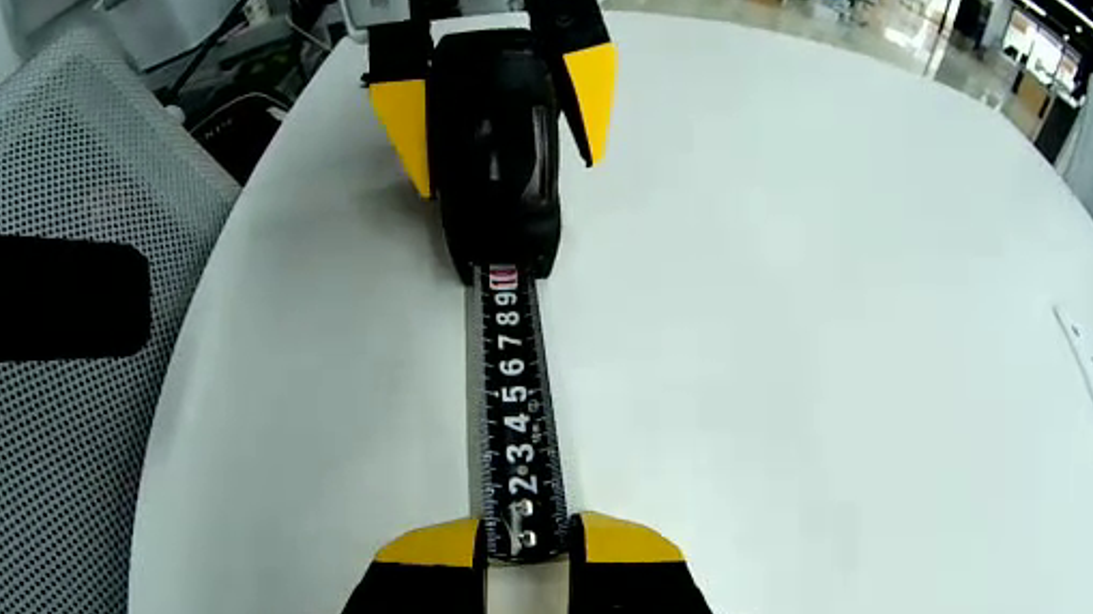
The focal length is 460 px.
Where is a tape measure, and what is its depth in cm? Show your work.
Position in the image: (516, 434)
Edges: (476, 418), (550, 408)
Apparent span = √((550 - 476)² + (418 - 408)²) = 75 px
Real span ≈ 2.3 cm
Distance from the camera = focal length · real span / apparent span = 460 · 2.3 / 75 = 14.1 cm
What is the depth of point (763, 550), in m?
0.11
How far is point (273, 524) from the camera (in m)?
0.12
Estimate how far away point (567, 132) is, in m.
0.26
